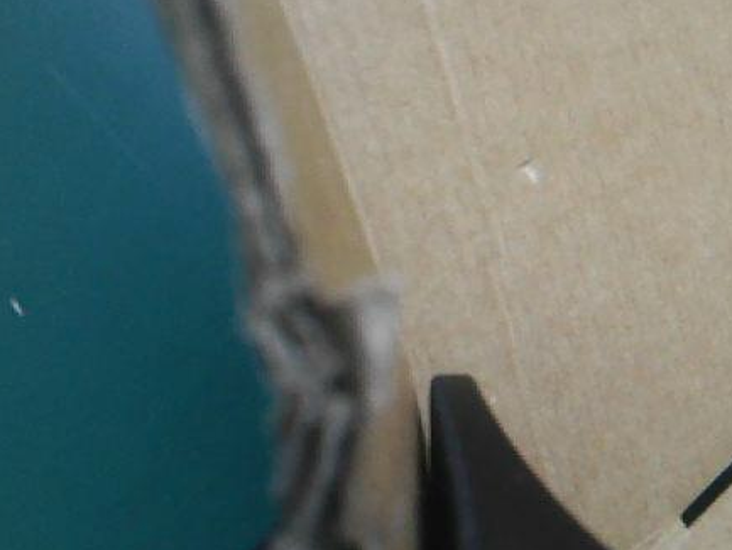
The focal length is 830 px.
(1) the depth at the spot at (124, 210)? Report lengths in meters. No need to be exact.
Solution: approximately 0.27 m
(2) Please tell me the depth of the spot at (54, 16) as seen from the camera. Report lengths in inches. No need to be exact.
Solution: approximately 10 in
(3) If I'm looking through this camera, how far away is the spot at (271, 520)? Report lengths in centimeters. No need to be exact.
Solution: approximately 28 cm
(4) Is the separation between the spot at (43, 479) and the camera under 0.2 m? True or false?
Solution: false
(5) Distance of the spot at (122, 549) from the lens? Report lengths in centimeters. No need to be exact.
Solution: approximately 28 cm
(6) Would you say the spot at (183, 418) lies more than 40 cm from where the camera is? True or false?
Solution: false
